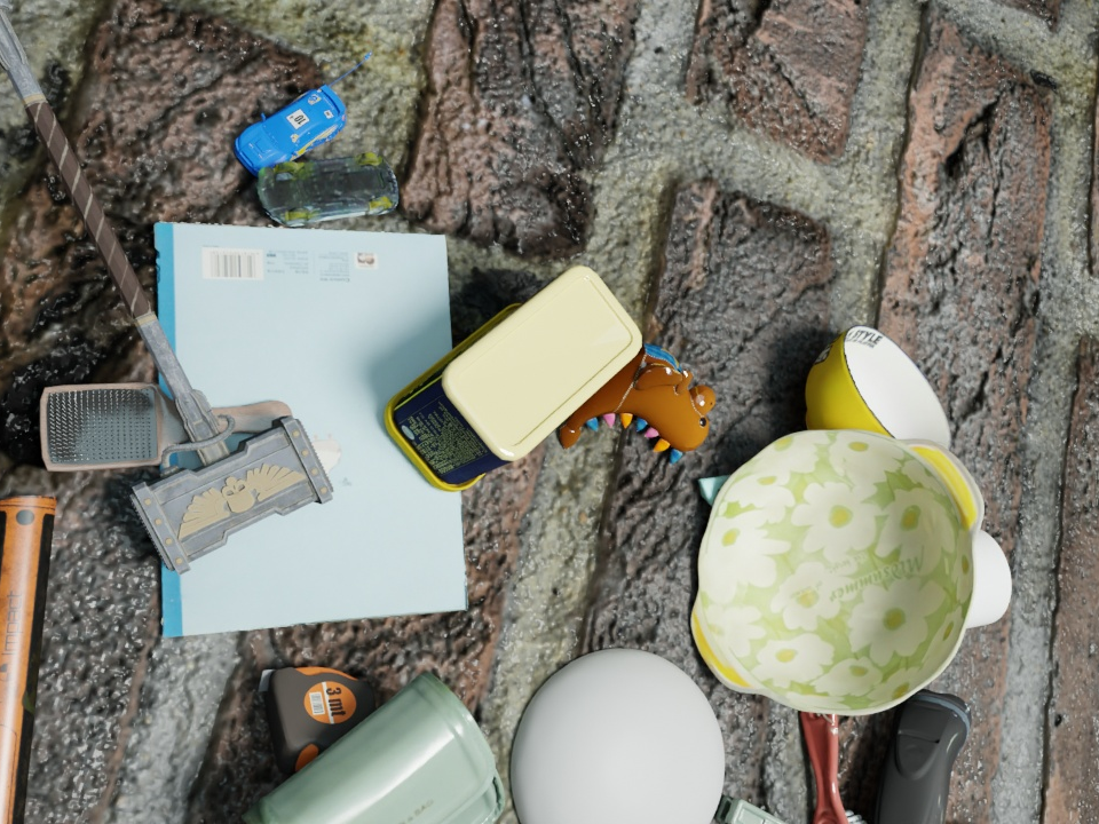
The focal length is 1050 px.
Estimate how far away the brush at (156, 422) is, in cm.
61.3
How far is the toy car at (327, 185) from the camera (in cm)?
68.0
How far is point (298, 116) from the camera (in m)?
0.651
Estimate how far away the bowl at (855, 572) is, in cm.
71.5
